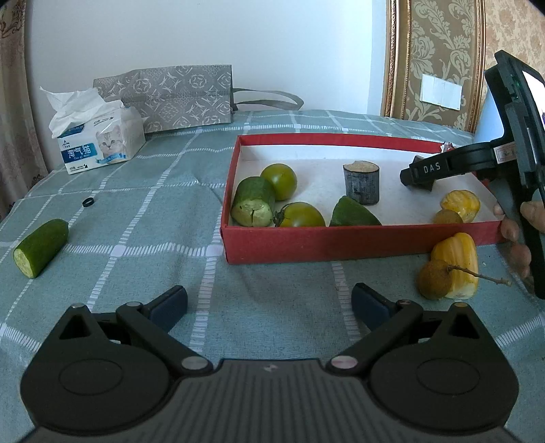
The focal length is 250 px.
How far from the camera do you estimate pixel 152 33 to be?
1.803 feet

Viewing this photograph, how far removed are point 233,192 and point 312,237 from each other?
94 mm

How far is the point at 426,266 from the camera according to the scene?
149 mm

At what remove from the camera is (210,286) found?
166 mm

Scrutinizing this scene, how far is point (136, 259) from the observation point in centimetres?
18.4

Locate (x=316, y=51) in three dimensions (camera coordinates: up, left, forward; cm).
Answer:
(52.3, -13.6, 62.4)

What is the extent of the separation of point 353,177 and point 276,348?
0.167 m

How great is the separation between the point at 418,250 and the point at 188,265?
0.179m

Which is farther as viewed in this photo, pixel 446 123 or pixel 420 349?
pixel 446 123

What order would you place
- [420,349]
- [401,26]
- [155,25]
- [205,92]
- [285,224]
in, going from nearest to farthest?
[420,349]
[285,224]
[205,92]
[401,26]
[155,25]

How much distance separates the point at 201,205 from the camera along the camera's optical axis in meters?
0.242

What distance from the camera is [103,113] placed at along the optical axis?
306 millimetres

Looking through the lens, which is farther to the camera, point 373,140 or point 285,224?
point 373,140

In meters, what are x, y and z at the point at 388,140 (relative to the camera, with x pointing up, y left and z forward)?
(0.122, -0.166, 0.318)

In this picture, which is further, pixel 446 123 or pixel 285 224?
pixel 446 123

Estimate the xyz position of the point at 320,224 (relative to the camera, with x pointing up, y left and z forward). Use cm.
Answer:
(0.2, -3.5, 17.7)

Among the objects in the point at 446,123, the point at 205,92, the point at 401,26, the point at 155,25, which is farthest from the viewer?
the point at 446,123

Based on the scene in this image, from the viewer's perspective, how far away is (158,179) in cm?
29.1

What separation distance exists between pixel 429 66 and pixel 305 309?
2.677 feet

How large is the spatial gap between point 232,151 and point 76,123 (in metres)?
0.271

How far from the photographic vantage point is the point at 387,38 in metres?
0.508

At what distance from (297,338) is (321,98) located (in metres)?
0.755

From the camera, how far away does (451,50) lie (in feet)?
1.654
